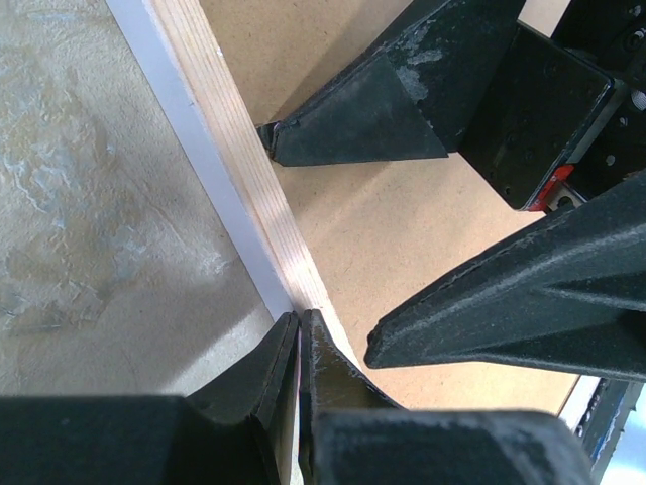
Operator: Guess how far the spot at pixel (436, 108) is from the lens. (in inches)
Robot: 6.0 inches
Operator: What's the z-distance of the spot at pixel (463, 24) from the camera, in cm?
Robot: 13.3 centimeters
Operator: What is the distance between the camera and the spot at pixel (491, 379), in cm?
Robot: 28.7 centimeters
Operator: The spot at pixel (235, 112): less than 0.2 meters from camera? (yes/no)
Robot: Yes
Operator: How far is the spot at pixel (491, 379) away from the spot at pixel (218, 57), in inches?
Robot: 10.4 inches
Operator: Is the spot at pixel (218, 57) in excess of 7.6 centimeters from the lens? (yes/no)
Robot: Yes
